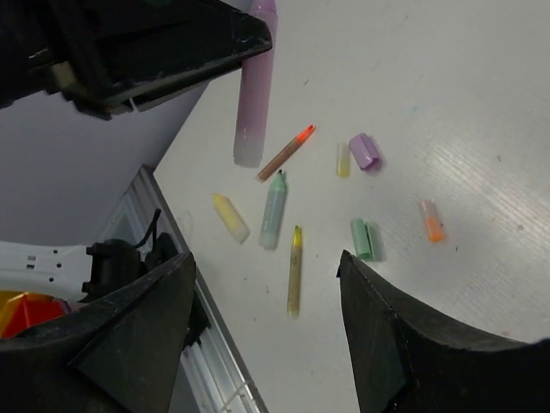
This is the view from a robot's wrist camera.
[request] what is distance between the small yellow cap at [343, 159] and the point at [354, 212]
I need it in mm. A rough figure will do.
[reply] 68 millimetres
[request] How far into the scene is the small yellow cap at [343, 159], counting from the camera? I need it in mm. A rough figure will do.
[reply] 452 millimetres
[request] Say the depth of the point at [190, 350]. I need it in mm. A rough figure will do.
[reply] 548 millimetres
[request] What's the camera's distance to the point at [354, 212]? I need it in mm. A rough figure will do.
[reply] 423 millimetres
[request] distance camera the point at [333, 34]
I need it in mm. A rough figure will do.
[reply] 517 millimetres
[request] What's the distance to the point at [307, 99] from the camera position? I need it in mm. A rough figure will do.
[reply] 519 millimetres
